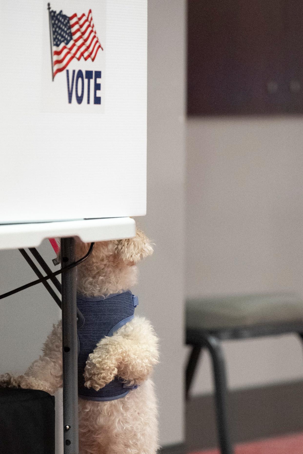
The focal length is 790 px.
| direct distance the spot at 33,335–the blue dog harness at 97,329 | 0.24 m |
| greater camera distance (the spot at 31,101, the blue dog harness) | The blue dog harness |
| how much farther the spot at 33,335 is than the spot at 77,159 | 0.38 m |
